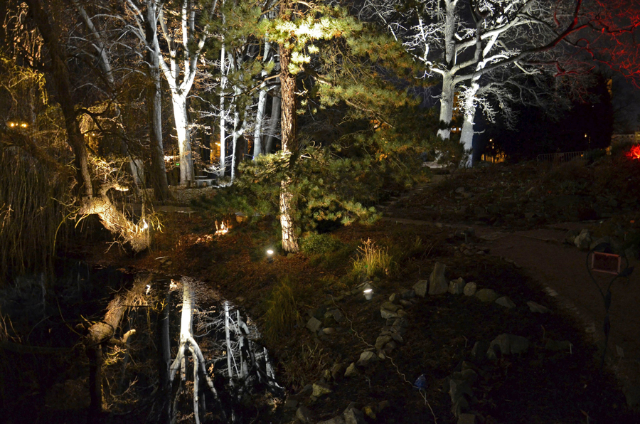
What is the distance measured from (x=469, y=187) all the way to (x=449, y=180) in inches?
40.4

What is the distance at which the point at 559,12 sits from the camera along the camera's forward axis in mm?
15500

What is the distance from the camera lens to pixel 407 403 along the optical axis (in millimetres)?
3662

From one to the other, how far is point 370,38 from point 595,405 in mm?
5291

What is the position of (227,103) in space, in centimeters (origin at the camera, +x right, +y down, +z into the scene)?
(-346, -405, 1645)

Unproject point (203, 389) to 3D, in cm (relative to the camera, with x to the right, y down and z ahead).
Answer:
(-132, 200, 496)

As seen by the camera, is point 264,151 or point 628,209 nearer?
point 628,209

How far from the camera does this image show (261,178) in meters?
7.50

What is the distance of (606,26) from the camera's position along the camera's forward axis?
13.6m

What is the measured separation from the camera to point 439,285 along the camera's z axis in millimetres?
5516

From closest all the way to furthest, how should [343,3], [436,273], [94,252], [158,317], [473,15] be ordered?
[436,273] → [158,317] → [94,252] → [343,3] → [473,15]

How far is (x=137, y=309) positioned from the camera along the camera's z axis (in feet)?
25.2

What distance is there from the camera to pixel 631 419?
3.02 metres

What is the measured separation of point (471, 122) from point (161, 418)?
17489mm

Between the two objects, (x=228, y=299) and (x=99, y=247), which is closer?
(x=228, y=299)

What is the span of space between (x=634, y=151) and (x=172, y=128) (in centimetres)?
1984

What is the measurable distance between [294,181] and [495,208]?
514cm

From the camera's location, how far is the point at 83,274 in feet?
33.0

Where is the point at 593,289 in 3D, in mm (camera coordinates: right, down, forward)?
(3099, 875, 4996)

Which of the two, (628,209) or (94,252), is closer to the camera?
(628,209)

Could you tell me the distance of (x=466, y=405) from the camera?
337cm

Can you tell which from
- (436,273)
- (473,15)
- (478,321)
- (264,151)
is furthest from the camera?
(264,151)

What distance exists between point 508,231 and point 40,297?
897cm
